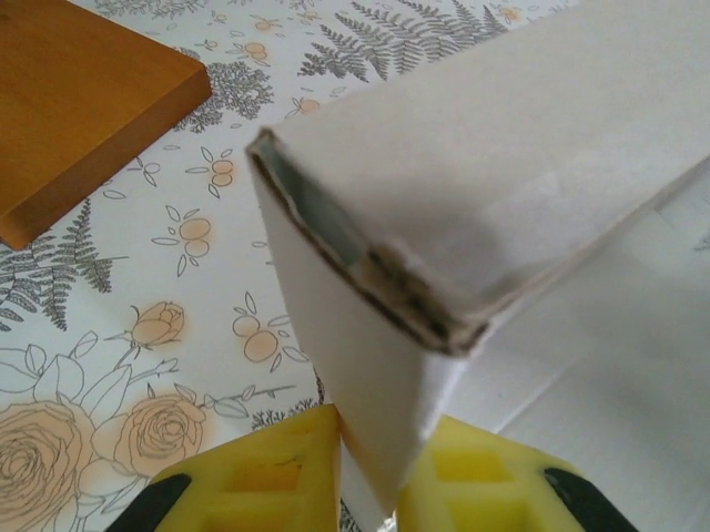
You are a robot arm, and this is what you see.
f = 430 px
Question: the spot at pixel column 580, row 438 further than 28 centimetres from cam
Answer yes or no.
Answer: No

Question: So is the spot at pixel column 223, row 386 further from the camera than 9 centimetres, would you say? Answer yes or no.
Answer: Yes

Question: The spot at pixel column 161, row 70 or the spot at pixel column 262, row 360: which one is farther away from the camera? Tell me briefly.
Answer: I think the spot at pixel column 161, row 70.

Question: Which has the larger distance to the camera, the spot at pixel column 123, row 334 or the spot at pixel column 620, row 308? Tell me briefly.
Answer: The spot at pixel column 620, row 308 is more distant.

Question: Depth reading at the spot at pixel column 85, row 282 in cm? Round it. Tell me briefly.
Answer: Close to 17 centimetres.

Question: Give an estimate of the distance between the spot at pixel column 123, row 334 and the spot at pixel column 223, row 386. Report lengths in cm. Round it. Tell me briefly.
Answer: Estimated: 4 centimetres.

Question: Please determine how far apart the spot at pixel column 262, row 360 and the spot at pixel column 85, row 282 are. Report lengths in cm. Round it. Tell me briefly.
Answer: I get 8 centimetres.

